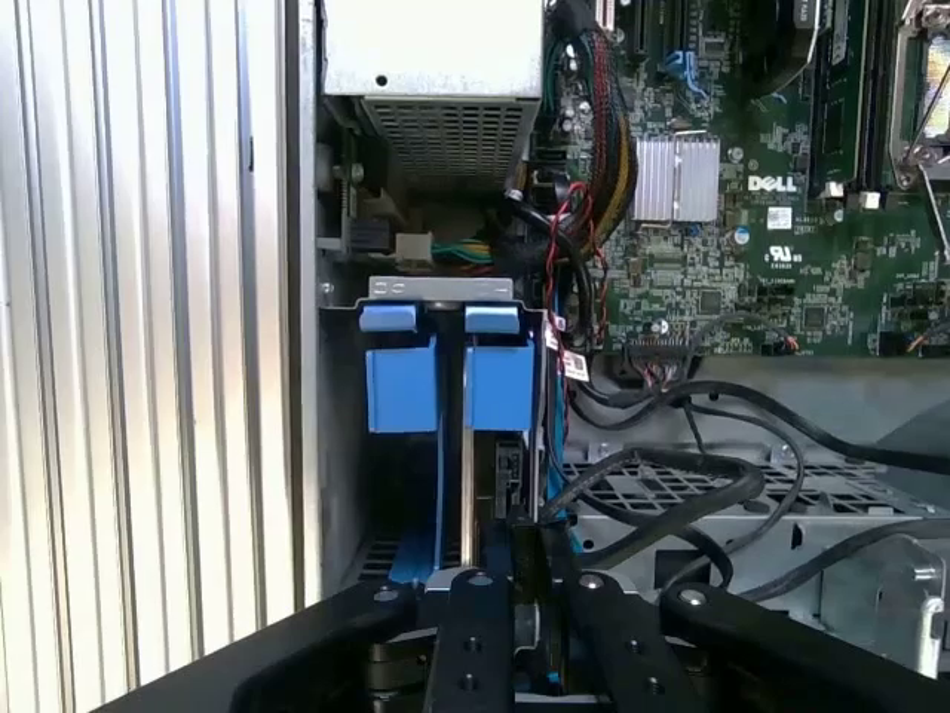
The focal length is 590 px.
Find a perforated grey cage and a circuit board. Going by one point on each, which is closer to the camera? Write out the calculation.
Perforated grey cage: pixel (440, 73), depth ≈ 16.4 cm
Circuit board: pixel (849, 274), depth ≈ 31.8 cm
Depths: 16.4 < 31.8
Closer: perforated grey cage
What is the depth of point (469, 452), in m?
0.191
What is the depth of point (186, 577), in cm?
34.5
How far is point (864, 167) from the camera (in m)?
0.300
